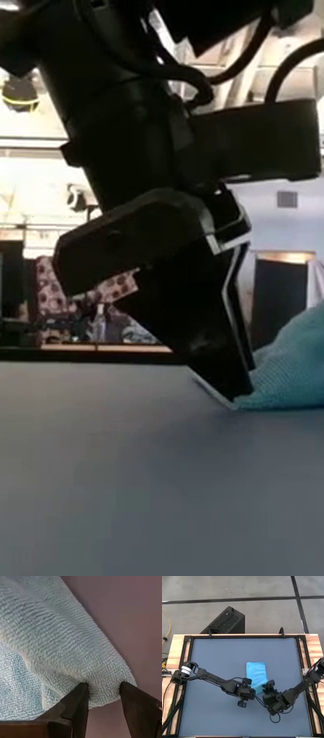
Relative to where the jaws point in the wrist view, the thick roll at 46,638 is 3.6 centimeters up.
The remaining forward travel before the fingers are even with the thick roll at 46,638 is 0.6 centimeters.
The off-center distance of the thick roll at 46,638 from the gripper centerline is 4.0 centimeters to the left.
